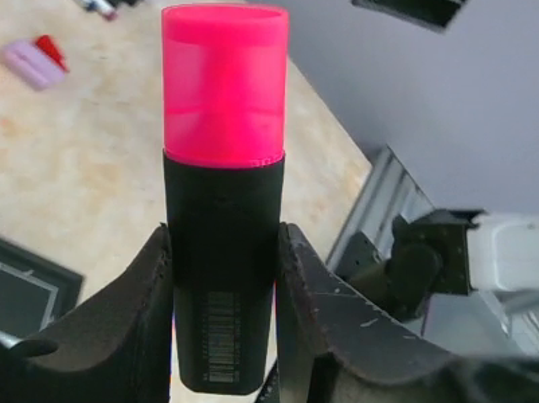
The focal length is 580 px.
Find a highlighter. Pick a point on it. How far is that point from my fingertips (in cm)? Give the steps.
Where the fingertips would meet: pixel (230, 238), depth ≈ 14.9 cm
Highlighter: pixel (222, 38), depth ≈ 11.4 cm
Ahead = object depth − fingertip depth = 11.4 − 14.9 = -3.5 cm
Right of the fingertips ≈ -0.1 cm
Down from the fingertips ≈ -4.4 cm
Straight-line distance = √(ahead² + right² + down²) = √((-3.5)² + (-0.1)² + (-4.4)²) = 5.6 cm
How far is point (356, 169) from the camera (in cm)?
74.5
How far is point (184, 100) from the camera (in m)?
0.121
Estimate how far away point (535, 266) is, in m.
0.454
